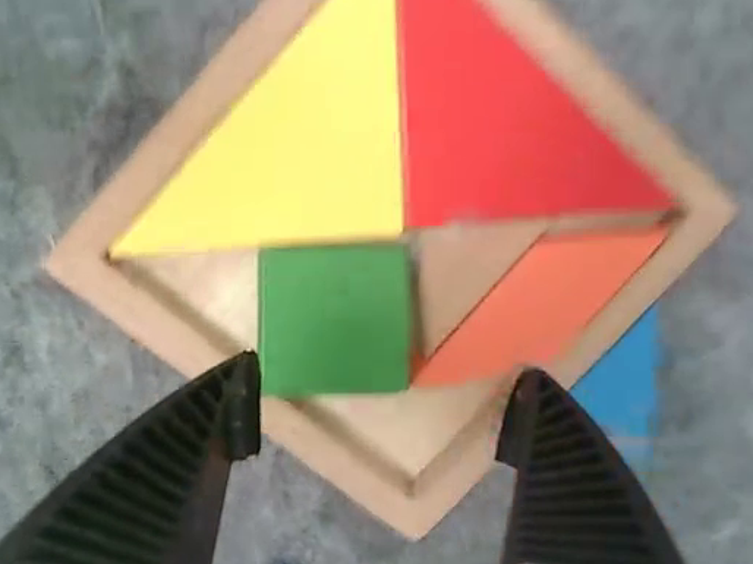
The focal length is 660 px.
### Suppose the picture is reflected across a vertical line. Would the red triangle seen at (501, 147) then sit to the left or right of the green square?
left

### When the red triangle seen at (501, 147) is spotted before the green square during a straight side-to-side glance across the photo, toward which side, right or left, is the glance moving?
left

